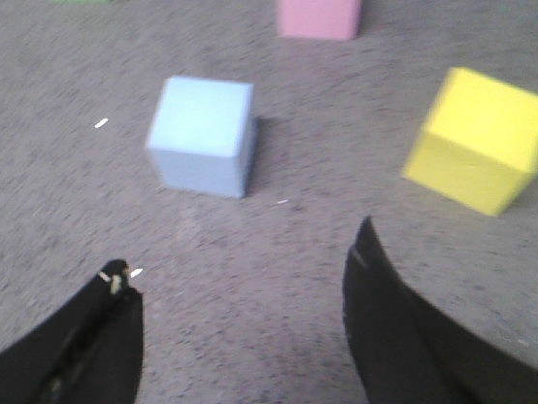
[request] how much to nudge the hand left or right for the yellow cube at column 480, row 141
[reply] About 14.6 cm to the right, I think.
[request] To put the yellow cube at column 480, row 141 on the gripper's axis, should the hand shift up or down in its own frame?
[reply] You'd move down.
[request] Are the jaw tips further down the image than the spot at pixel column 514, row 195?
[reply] Yes.
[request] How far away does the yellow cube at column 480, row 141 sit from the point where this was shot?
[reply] 28.8 cm from the camera.
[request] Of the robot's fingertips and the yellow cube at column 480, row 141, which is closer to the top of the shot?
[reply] The yellow cube at column 480, row 141 is nearer the top of the shot than the robot's fingertips.
